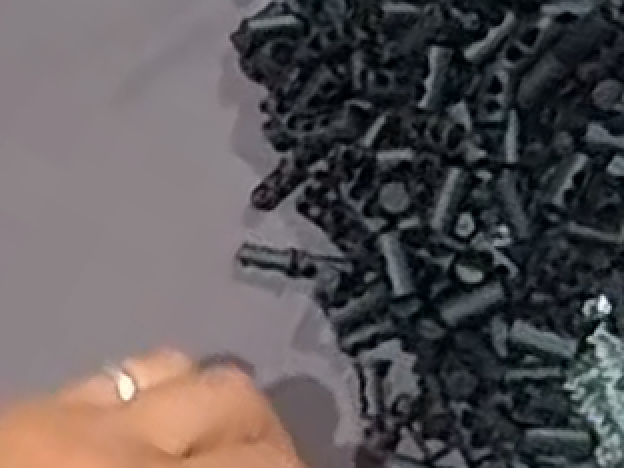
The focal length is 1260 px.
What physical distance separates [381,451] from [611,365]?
2.59 inches

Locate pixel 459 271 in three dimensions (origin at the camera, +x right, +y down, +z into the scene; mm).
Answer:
(40, 10, 347)

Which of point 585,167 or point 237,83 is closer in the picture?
point 585,167

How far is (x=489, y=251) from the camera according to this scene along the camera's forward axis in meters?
0.346

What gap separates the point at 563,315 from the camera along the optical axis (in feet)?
1.136

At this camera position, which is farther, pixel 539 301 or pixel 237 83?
pixel 237 83

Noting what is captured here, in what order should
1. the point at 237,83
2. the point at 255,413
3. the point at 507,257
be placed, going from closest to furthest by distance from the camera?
the point at 255,413
the point at 507,257
the point at 237,83

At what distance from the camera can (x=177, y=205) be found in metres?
0.378

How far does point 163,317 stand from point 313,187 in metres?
0.058

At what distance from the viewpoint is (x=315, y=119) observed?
362 millimetres

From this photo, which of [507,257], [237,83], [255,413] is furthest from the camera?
[237,83]

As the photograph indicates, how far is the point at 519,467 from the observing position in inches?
13.48

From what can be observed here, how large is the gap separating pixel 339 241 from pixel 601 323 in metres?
0.075

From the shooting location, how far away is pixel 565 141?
1.136ft

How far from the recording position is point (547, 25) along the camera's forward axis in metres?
0.342

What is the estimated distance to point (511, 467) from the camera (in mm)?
343

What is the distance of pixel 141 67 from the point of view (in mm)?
389

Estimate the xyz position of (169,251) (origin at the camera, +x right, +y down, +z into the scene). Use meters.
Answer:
(-0.043, 0.005, 0.376)

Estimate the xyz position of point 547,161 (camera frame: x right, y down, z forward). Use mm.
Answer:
(64, -20, 346)

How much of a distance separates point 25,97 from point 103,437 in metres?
0.149

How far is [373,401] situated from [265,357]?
3.4 cm

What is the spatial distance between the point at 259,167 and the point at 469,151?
66 millimetres

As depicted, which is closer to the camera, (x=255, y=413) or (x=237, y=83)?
(x=255, y=413)
